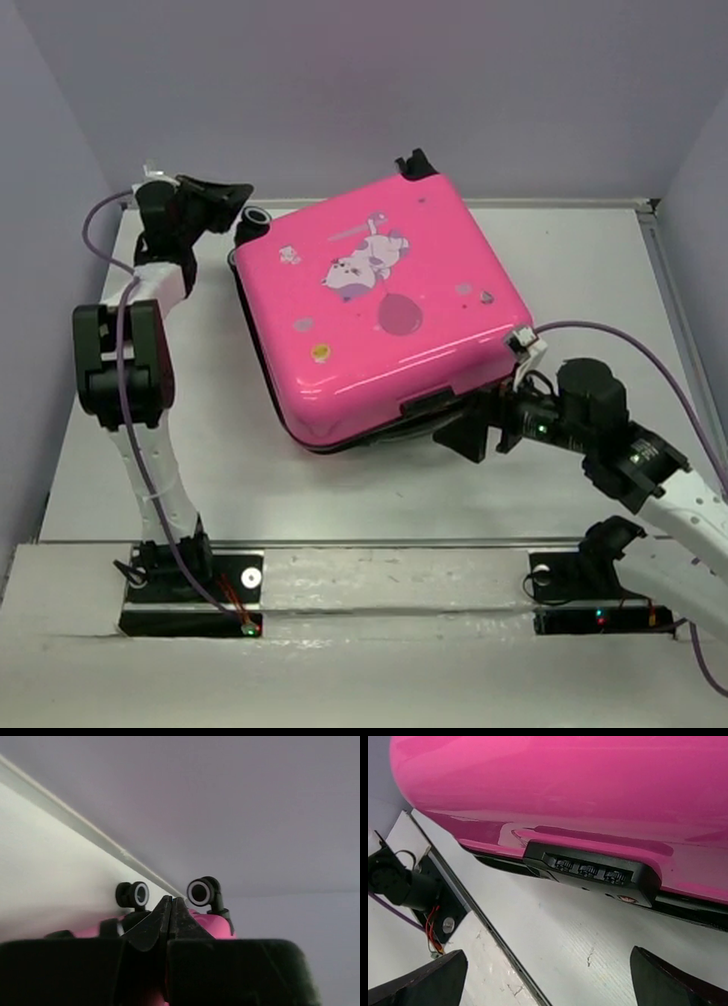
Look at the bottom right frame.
<question>How much more must the gripper move forward for its fingers to be level with the luggage at (617,794) in metres? Digits only.</question>
<answer>0.038</answer>
<question>Hey, is the hand aimed at the lock at (591,872) to within about 0.021 metres? Reply YES or NO.</question>
<answer>NO</answer>
<question>Determine the axial distance between the fingertips and the lock at (591,872). I need it in metres. Digits only.</question>
<answer>0.035</answer>
<question>For alignment with the luggage at (617,794), is a rightward move of the end effector required? Reply YES or NO.</question>
<answer>YES</answer>
